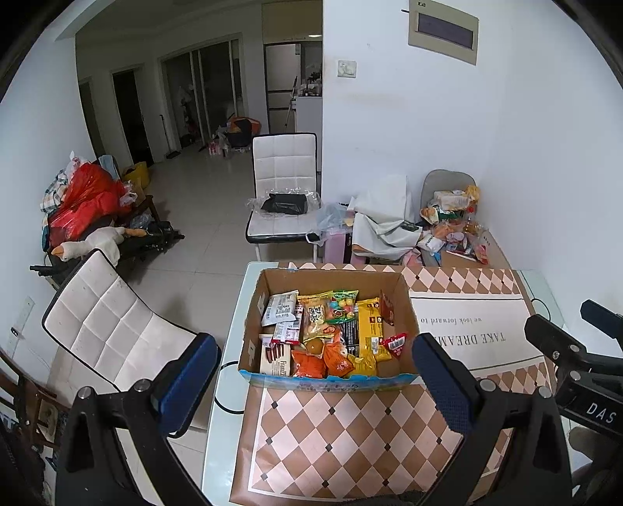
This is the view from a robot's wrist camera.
1. How far do you reckon pixel x=403, y=358 is from pixel x=117, y=204, in m?
Roughly 1.991m.
2. is pixel x=482, y=371 nearer to camera compared to pixel x=257, y=99
Return a boolean.
True
3. What is the depth value of pixel x=194, y=313, in m?
Roughly 1.352m.
4. What is the direct line distance between pixel x=130, y=295 and pixel x=482, y=371, in m?
Roughly 1.201m.
5. Could you estimate how far pixel x=301, y=294 is from the camera, in m?
Roughly 0.591m.
6. Estimate the real-world distance between pixel x=301, y=294 and pixel x=257, y=99. Measure in m.
Roughly 3.621m.
